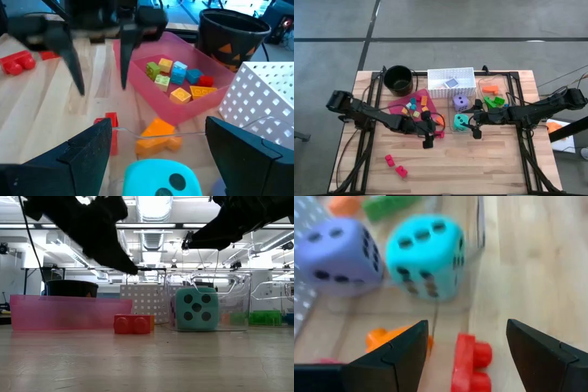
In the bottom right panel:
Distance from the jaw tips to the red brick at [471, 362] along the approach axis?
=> 4.4 cm
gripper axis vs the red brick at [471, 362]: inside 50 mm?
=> no
